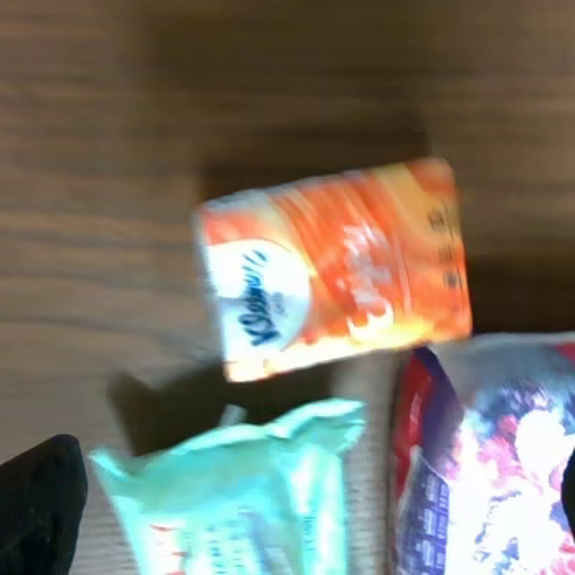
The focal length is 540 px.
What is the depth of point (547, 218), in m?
0.180
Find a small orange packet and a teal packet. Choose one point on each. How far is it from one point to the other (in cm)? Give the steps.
Small orange packet: at (334, 250), depth: about 14.4 cm
Teal packet: at (230, 501), depth: about 14.9 cm
Difference in the image plane: about 7.5 cm
Depth difference = 14.9 - 14.4 = 0.5 cm
Straight-line distance = sqrt(difference in the image plane^2 + depth difference^2) = sqrt(7.5^2 + 0.5^2) = 7.5 cm
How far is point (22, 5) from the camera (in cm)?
15.3
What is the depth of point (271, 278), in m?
0.144
